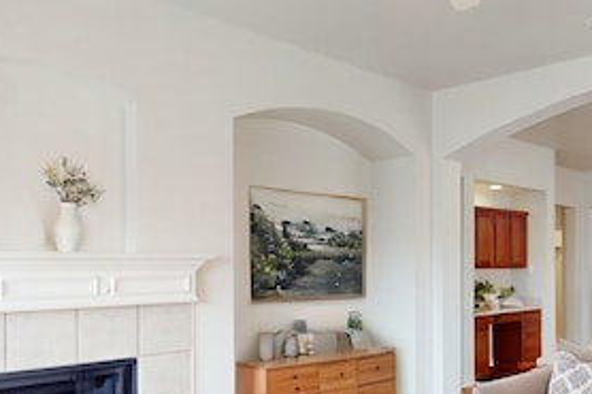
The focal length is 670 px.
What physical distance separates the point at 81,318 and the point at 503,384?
7.66 feet

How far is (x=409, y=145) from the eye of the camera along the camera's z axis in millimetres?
5758

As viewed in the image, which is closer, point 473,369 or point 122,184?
point 122,184

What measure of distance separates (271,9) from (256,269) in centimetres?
198

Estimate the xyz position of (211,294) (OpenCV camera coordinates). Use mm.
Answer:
(-533, 646, 4357)

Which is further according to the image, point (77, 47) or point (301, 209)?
point (301, 209)

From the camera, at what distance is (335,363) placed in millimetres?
5132

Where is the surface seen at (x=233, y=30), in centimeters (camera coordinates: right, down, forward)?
(-39, -108, 460)

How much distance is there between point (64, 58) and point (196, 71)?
2.71 ft

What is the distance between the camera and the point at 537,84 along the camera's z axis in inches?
204

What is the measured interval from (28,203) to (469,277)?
416cm

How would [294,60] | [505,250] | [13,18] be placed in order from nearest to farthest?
[13,18], [294,60], [505,250]

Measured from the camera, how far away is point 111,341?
3.88 metres

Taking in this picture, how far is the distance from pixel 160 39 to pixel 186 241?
48.6 inches

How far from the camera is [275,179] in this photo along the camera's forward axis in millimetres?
5436

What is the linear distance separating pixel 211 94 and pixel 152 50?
0.46m

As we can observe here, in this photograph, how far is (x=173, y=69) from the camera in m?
4.30

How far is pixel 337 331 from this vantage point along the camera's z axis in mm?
5717

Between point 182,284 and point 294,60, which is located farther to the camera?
point 294,60

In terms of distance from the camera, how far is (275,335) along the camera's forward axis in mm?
5214

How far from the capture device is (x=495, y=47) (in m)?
4.78

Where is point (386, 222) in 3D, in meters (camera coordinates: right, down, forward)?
(0.84, 0.24, 6.02)

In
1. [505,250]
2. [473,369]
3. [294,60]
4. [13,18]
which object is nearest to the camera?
[13,18]
